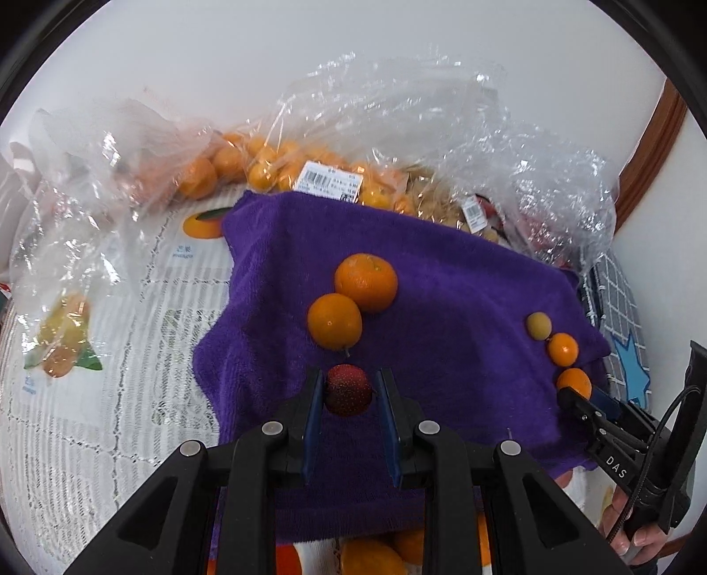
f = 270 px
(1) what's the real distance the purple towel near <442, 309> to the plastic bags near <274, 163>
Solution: 19.9 centimeters
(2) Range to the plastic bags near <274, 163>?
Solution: 22.3 centimeters
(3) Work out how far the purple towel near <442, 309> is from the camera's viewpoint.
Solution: 20.7 centimeters
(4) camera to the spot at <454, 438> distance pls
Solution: 7.0 centimeters
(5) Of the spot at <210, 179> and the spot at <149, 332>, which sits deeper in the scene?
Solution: the spot at <210, 179>
